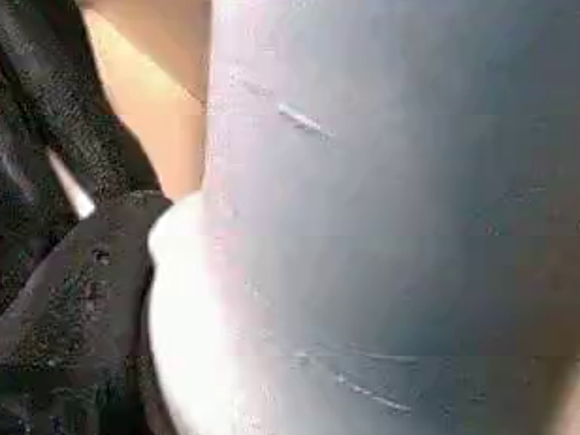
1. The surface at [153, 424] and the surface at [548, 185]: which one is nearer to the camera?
the surface at [548, 185]
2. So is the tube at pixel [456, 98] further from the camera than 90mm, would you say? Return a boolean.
false
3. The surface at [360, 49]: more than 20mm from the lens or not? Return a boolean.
true
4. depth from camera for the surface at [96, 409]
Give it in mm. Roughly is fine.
65mm
